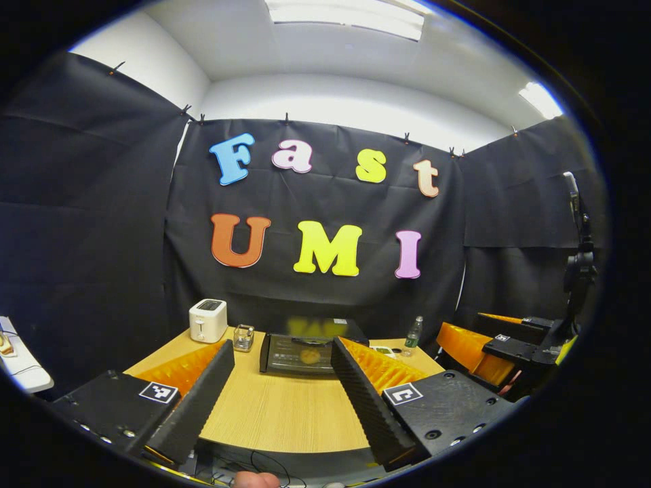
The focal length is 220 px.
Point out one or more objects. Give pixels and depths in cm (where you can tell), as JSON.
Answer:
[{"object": "food", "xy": [309, 355], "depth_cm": 58.0}, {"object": "white toaster", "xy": [208, 320], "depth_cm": 66.7}, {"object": "small glass jar", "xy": [243, 337]}]

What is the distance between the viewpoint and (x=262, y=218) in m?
1.039

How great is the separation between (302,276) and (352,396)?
97.1 centimetres

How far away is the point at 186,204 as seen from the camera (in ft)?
3.066

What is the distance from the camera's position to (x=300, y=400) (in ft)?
1.469

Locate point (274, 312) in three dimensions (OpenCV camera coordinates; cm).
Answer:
(-24.3, 38.6, 100.4)

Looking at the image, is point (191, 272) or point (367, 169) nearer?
point (191, 272)

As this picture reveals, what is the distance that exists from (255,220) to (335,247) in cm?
43.0

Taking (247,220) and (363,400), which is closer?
(363,400)

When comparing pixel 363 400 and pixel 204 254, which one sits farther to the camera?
pixel 204 254

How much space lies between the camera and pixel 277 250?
1.043 metres

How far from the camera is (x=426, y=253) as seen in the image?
1.113 meters

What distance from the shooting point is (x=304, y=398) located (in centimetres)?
46.4

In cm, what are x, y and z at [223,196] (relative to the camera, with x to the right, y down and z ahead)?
(-51.8, -28.3, 100.3)

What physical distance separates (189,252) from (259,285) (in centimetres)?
40.8

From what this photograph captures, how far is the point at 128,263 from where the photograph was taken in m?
0.659

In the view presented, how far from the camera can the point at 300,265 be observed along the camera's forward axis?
1.054m

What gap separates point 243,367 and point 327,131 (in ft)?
4.506
